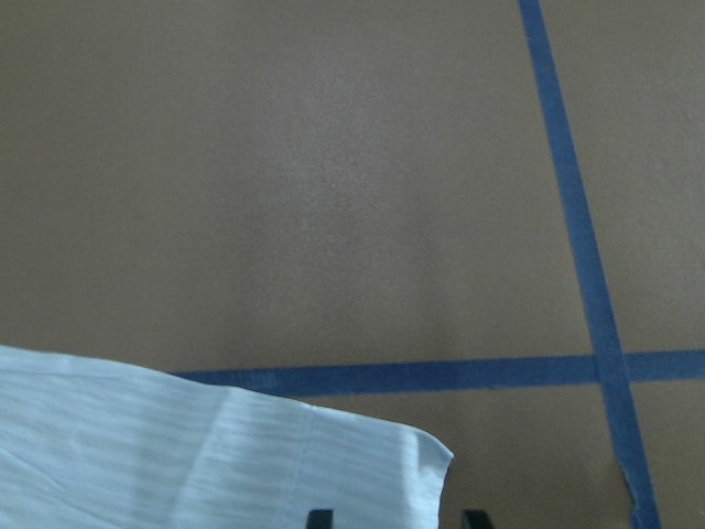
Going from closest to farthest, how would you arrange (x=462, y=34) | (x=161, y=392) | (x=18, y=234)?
(x=161, y=392)
(x=18, y=234)
(x=462, y=34)

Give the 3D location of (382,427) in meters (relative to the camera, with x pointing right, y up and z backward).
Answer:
(0.009, -0.053, -0.165)

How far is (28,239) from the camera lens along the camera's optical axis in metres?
0.19

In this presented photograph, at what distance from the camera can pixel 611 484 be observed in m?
0.16

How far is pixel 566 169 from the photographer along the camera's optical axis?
0.681 ft

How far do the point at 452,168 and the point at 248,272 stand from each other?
91 millimetres

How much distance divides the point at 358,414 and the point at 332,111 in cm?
12.5

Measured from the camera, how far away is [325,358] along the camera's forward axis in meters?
0.18

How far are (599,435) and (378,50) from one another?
179 mm

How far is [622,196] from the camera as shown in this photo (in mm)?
203

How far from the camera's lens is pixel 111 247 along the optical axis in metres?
0.19

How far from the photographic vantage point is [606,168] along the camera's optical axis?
0.21 m

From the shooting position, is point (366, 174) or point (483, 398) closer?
point (483, 398)

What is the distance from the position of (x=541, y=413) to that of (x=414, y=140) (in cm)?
11.6

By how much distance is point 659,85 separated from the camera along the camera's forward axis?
0.737 feet

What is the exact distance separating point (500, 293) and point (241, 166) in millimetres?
112

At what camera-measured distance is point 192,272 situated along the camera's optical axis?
0.616 feet

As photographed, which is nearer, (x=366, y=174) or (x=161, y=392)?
(x=161, y=392)

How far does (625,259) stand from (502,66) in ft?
0.33

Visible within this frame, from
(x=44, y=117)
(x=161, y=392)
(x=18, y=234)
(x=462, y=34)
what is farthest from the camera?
(x=462, y=34)

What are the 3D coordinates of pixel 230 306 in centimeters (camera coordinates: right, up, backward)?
(-4.4, -1.6, -18.3)

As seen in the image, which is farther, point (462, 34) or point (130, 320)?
point (462, 34)

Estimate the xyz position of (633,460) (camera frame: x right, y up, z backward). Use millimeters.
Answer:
(92, -65, -166)
